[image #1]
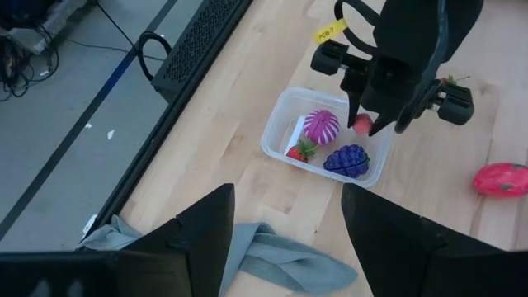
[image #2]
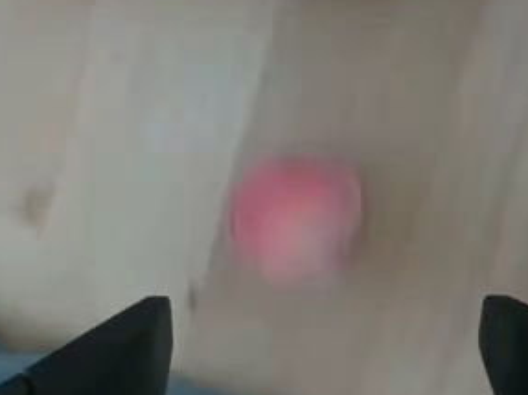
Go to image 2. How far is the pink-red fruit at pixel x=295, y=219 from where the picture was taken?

13.9 cm

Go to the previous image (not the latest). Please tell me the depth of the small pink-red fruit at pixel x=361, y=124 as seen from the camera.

36.4 cm

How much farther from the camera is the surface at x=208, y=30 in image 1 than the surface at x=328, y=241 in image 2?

72.6 cm

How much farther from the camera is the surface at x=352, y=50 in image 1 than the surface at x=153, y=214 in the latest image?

33.6 cm

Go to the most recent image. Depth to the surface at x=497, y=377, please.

9.8 cm

